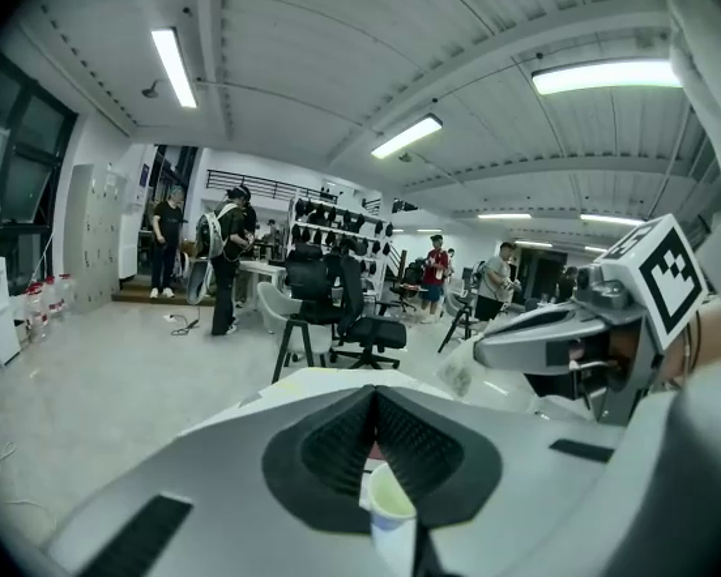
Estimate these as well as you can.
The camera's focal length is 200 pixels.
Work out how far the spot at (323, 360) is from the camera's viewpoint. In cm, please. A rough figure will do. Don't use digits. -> one hundred sixty-six centimetres
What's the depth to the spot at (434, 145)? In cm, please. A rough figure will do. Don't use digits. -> two hundred forty-one centimetres
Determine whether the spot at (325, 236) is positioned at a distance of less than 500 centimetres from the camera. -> yes
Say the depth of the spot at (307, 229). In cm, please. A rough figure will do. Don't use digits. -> three hundred twelve centimetres
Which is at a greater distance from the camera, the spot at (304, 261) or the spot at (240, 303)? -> the spot at (240, 303)
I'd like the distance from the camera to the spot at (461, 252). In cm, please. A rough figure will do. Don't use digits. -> four hundred fifty-seven centimetres
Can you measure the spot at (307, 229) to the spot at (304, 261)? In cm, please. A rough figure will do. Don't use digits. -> one hundred eight centimetres
